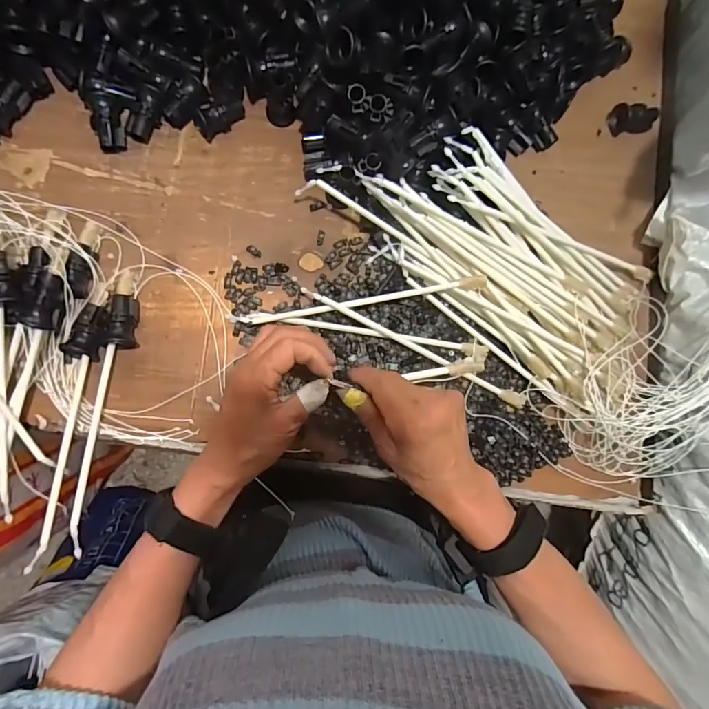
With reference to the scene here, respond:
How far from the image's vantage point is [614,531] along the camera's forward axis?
53.3 cm

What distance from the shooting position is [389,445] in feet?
1.078

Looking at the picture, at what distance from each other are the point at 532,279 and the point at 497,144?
0.493ft

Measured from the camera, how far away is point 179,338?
419 millimetres

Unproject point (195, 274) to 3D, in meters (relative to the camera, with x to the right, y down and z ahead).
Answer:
(-0.152, -0.076, 0.426)

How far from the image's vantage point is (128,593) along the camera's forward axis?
28.7 cm

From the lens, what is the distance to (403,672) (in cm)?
21.1

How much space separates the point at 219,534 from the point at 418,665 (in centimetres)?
15.5

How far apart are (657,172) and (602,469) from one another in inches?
13.15

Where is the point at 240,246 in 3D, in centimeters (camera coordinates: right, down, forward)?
(-11.1, -10.6, 43.7)

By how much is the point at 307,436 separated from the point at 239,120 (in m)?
0.321

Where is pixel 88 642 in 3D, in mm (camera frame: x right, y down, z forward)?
(-167, 181, 280)

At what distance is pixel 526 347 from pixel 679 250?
7.22 inches

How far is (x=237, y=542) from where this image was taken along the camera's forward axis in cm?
31.1

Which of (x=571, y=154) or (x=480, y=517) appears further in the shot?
(x=571, y=154)

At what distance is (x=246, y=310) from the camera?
0.428 meters

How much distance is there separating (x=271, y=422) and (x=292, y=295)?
0.161m

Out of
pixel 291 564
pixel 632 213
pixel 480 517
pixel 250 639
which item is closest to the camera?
pixel 250 639

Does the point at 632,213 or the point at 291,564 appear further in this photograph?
the point at 632,213

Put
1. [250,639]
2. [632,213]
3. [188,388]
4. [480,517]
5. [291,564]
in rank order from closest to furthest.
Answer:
1. [250,639]
2. [480,517]
3. [291,564]
4. [188,388]
5. [632,213]

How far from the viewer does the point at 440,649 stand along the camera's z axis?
22.8cm

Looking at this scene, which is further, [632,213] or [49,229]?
[632,213]

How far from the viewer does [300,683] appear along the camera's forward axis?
20.3 centimetres
